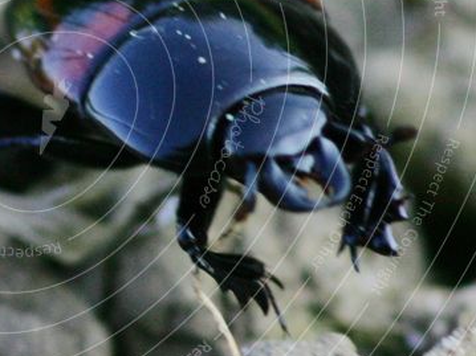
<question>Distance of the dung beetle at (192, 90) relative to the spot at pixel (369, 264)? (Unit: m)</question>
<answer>0.008 meters</answer>
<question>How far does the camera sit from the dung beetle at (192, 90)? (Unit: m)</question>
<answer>0.042 meters</answer>
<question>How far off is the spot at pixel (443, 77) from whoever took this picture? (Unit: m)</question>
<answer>0.045 meters</answer>
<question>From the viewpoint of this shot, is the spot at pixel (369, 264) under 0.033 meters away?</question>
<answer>no</answer>
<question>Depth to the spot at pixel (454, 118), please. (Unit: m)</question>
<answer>0.044 meters</answer>
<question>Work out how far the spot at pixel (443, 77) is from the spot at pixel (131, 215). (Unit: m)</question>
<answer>0.011 meters</answer>
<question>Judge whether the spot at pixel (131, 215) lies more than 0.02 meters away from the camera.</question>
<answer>yes</answer>
